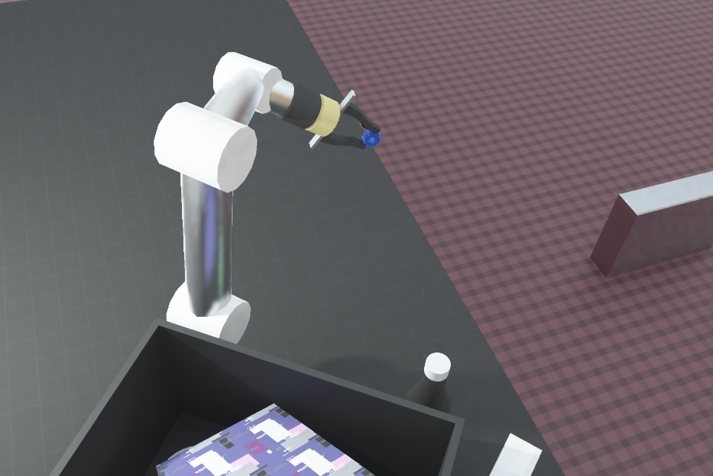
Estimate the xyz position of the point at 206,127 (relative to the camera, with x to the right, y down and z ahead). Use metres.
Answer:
(-0.159, -0.117, 0.738)

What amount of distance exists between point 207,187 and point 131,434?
345 mm

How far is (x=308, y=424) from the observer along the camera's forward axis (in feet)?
3.015

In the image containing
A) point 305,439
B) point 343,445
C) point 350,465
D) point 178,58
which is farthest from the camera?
point 178,58

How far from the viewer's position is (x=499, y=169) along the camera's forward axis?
278.3cm

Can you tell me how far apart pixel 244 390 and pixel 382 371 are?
0.859 ft

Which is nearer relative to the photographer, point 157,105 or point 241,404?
point 241,404

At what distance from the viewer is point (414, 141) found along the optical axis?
287.2 cm

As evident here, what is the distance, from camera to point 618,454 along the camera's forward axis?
197.5 cm

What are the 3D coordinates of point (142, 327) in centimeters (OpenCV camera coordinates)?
(-34.8, 14.5, 112.4)

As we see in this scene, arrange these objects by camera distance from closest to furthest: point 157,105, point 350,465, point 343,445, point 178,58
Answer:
point 350,465 → point 343,445 → point 157,105 → point 178,58

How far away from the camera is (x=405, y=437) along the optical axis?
0.858 m

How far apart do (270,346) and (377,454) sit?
28.1cm

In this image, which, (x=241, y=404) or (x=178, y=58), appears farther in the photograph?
(x=178, y=58)

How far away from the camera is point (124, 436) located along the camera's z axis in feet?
2.819

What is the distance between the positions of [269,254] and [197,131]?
1.727ft

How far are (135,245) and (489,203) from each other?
167.7 centimetres

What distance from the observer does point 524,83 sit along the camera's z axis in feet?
10.495

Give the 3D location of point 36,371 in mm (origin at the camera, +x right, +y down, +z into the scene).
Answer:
(-490, 204, 1060)

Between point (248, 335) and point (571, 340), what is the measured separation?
142.0 centimetres

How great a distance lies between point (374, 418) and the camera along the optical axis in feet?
2.787

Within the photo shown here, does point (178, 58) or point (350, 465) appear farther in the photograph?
point (178, 58)

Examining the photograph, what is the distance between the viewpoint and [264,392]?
2.945ft
